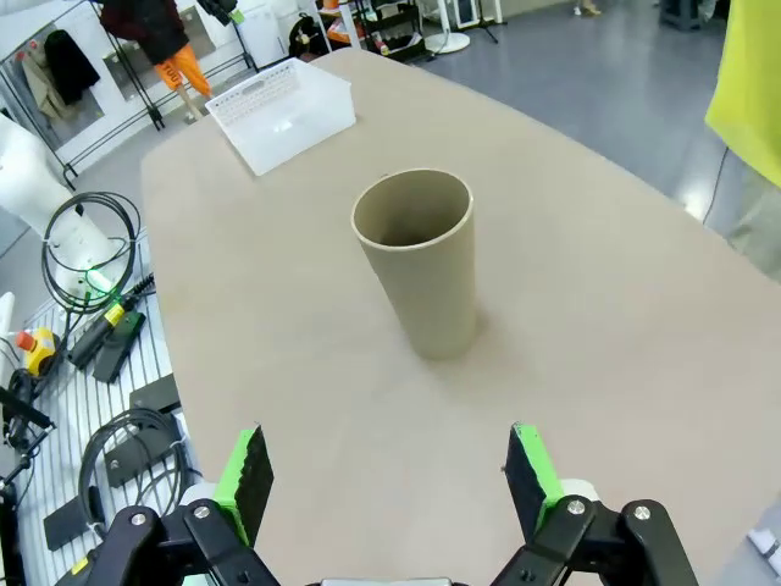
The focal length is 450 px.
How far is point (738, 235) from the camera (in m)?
0.664
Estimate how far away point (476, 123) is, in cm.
62.4
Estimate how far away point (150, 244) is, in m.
0.643
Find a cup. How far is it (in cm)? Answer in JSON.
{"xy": [421, 261], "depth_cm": 29.8}
